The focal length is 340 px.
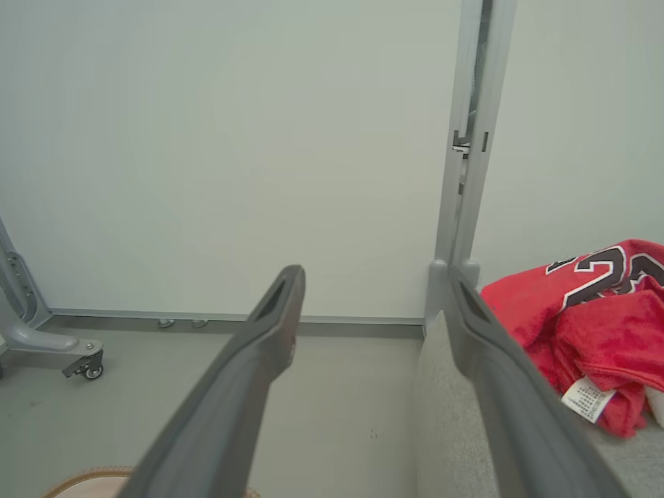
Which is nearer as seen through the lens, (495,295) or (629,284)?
(629,284)

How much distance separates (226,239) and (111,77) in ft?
1.144

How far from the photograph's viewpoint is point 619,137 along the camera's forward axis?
55.4cm

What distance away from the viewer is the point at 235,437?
64 mm

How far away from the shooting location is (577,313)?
0.249 metres

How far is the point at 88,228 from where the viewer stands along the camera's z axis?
756 mm

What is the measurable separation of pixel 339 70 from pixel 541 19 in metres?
0.329

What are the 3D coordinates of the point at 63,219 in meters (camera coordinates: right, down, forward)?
(-0.568, -0.062, 0.752)

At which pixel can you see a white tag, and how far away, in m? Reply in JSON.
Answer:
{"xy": [588, 398], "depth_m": 0.228}

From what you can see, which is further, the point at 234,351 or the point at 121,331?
the point at 121,331

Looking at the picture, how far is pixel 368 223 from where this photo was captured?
0.683 metres

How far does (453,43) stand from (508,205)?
30.8cm

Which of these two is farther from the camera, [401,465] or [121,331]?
[121,331]

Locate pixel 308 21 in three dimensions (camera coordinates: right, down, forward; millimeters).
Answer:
(-36, -364, 539)

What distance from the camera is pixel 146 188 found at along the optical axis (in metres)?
0.700

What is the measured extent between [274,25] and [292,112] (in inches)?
5.30

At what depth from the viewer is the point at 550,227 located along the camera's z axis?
25.32 inches

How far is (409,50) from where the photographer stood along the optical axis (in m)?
0.541
